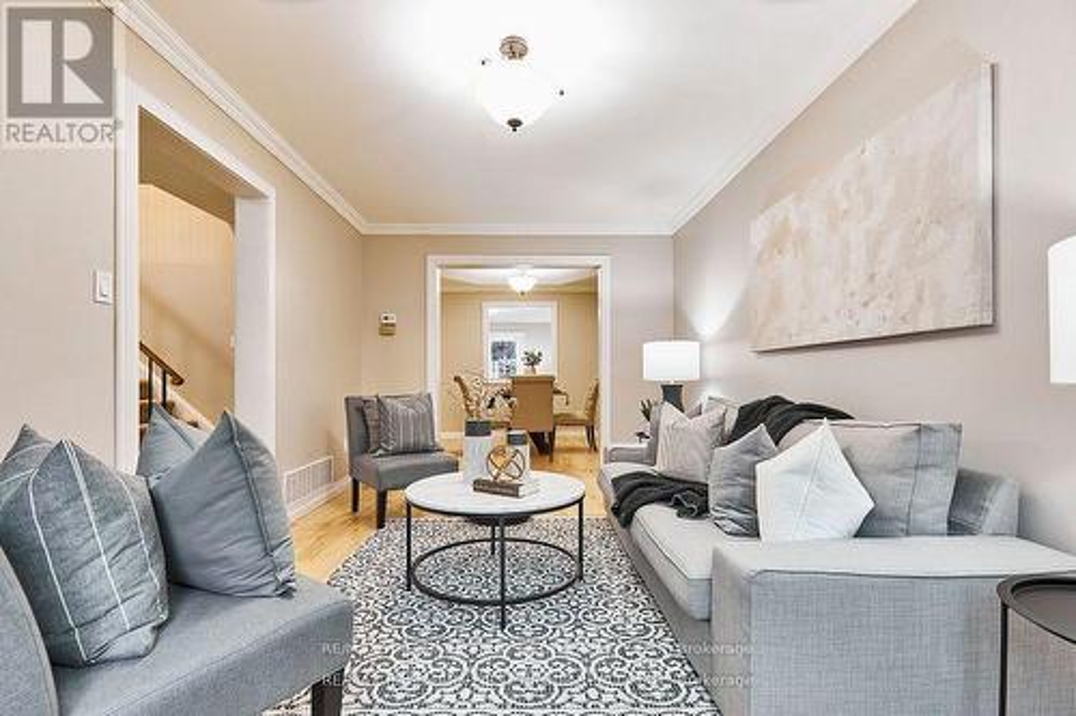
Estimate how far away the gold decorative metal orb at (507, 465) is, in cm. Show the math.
Edges: (486, 462), (528, 462)
Physical size ≈ 19.7 cm
Apparent size = 528 - 486 = 42 px
Focal length ≈ 550 px
Distance from the camera = focal length · physical size / apparent size = 550 · 19.7 / 42 = 258.0 cm
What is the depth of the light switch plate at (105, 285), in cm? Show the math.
Edges: (103, 270), (103, 304)
Physical size ≈ 12.9 cm
Apparent size = 304 - 270 = 34 px
Distance from the camera = focal length · physical size / apparent size = 550 · 12.9 / 34 = 208.7 cm
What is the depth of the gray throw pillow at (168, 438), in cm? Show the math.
Edges: (181, 419), (148, 480)
Physical size ≈ 19.5 cm
Apparent size = √((181 - 148)² + (480 - 419)²) = 69 px
Distance from the camera = focal length · physical size / apparent size = 550 · 19.5 / 69 = 155.4 cm
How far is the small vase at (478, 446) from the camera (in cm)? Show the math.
Edges: (477, 418), (473, 481)
Physical size ≈ 30.8 cm
Apparent size = √((477 - 473)² + (481 - 418)²) = 63 px
Distance from the camera = focal length · physical size / apparent size = 550 · 30.8 / 63 = 268.9 cm
